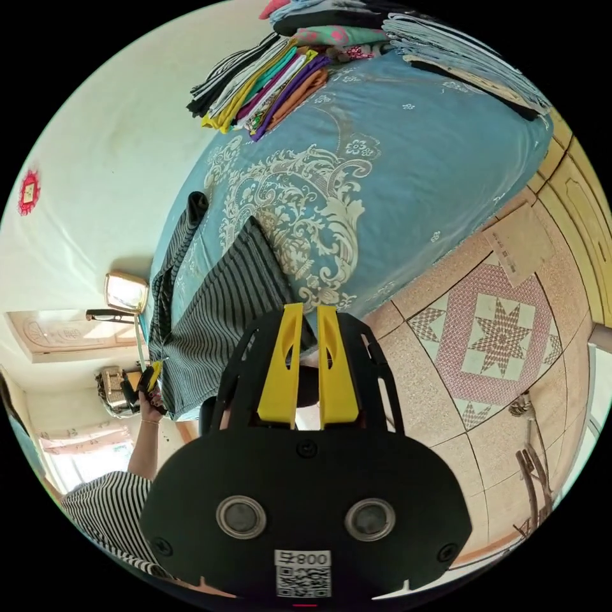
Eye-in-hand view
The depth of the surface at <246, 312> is 15.1 in.
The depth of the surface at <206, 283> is 19.1 in.
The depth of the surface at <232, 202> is 17.9 in.
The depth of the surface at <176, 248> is 25.5 in.
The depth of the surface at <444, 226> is 9.4 in.
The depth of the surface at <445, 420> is 24.6 in.
